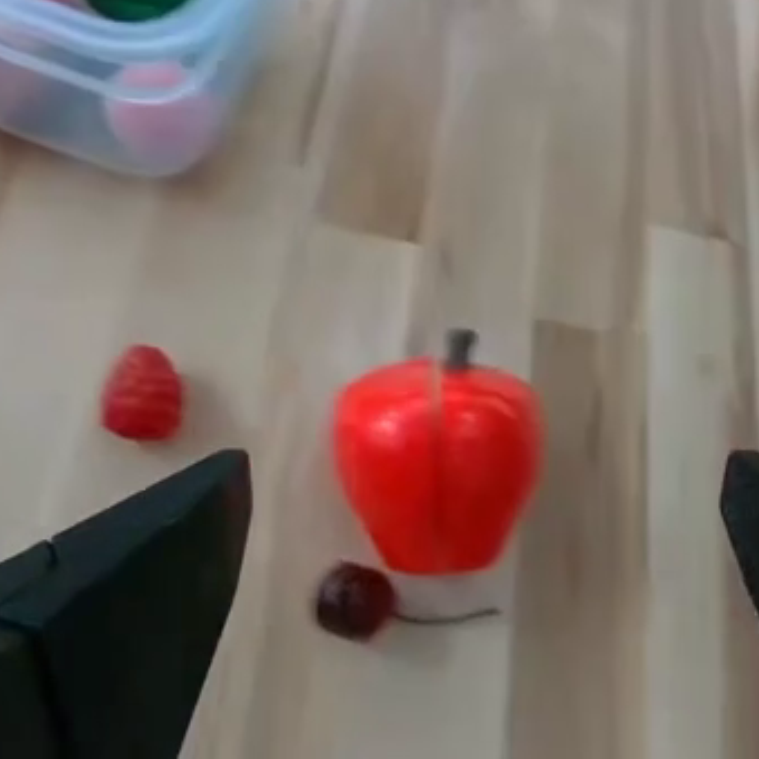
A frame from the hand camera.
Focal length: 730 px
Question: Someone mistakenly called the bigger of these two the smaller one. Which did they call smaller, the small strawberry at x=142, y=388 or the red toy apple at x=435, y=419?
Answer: The red toy apple

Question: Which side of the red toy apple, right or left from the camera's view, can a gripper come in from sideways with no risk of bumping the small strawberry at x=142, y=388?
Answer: Right

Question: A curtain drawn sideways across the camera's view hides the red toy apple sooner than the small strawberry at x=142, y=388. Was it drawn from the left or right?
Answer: Right

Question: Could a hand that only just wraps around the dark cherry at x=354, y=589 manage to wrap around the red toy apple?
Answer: No

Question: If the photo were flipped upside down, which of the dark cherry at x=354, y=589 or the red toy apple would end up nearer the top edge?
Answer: The dark cherry

